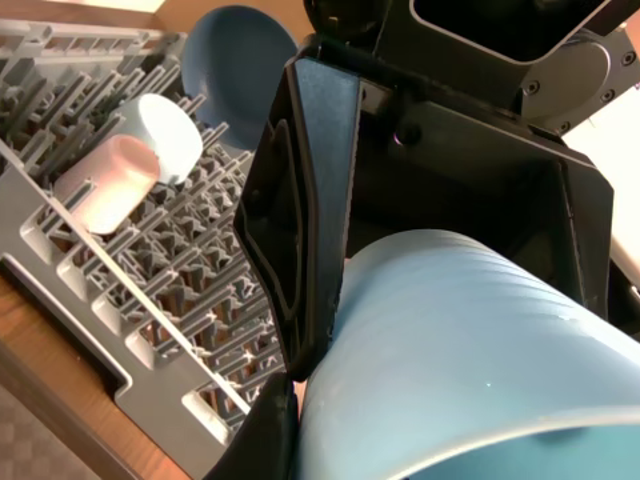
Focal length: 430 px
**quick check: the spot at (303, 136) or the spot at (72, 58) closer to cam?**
the spot at (303, 136)

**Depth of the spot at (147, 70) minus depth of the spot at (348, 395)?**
approximately 592 mm

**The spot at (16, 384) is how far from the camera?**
approximately 315 mm

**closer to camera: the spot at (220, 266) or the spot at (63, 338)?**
the spot at (63, 338)

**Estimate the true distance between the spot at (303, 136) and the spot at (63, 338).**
approximately 366 mm

